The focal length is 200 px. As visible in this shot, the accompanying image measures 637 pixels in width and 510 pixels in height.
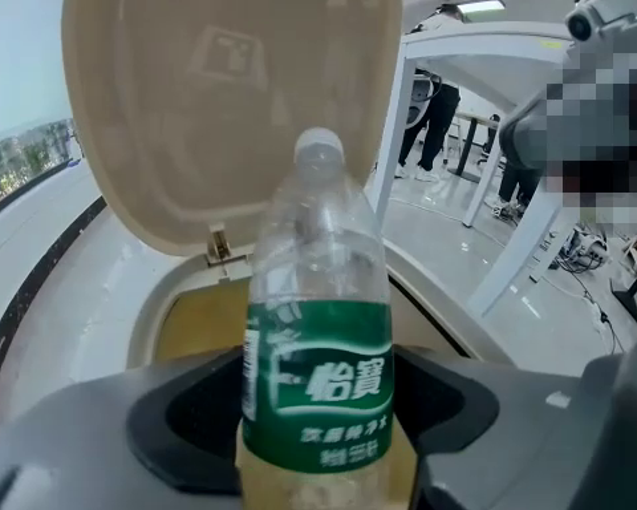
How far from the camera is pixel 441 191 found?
5.171 ft

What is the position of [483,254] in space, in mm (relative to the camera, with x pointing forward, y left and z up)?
(897, -878, 1)

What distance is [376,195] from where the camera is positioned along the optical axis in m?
0.71

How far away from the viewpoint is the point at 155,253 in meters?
0.75

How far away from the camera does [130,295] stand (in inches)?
22.15

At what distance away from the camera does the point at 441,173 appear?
2.12 meters

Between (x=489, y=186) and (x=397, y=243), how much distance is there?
707mm

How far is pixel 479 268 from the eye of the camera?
809 mm

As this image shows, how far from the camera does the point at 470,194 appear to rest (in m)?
1.62

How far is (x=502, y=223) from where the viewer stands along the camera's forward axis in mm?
1217

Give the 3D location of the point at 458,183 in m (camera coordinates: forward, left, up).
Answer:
(1.857, -1.516, 0.765)

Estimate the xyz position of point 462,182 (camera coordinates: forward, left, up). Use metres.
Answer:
(1.907, -1.616, 0.807)

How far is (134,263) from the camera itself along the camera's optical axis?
684 mm
